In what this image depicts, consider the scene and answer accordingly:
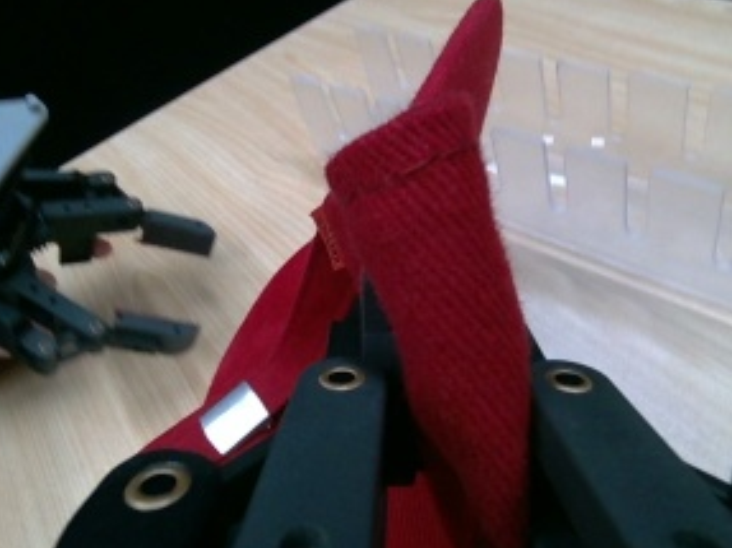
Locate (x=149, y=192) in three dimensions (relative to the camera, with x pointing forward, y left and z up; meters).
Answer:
(0.433, 0.168, 0.063)

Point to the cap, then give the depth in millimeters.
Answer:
(437, 253), 66 millimeters

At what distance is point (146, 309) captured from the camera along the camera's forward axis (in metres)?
0.35

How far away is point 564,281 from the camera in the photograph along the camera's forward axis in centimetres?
28.4

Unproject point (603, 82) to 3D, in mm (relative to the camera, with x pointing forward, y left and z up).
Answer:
(286, -124, 100)

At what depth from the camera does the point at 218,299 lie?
13.31 inches

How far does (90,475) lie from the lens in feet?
0.92

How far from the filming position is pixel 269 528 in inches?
2.04

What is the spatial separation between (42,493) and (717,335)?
1.099 ft

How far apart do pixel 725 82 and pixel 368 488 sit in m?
0.41

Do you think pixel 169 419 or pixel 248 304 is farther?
pixel 248 304

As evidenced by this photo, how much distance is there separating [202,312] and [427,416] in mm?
281

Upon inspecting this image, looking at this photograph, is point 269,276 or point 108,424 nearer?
point 108,424

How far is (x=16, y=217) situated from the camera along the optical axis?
0.832 ft

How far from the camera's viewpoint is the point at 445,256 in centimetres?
6.6

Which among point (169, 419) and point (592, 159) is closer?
point (592, 159)

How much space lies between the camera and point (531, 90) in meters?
0.33

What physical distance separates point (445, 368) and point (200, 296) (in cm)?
29.6
